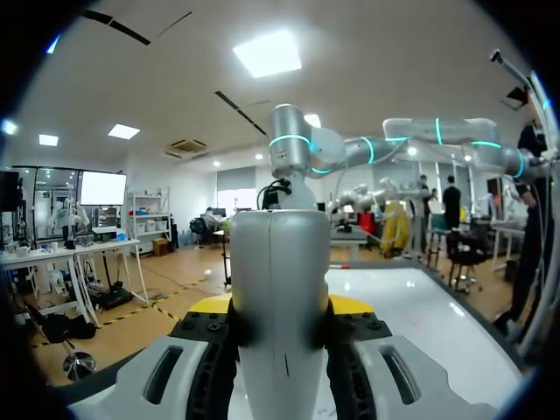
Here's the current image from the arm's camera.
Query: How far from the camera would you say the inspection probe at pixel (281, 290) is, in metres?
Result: 0.08 m
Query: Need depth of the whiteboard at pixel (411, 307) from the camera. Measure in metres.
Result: 0.33 m
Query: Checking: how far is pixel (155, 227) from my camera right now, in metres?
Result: 3.84 m
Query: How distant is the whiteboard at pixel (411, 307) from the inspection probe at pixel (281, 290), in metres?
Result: 0.44 m
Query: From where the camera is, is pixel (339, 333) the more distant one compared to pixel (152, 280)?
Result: No
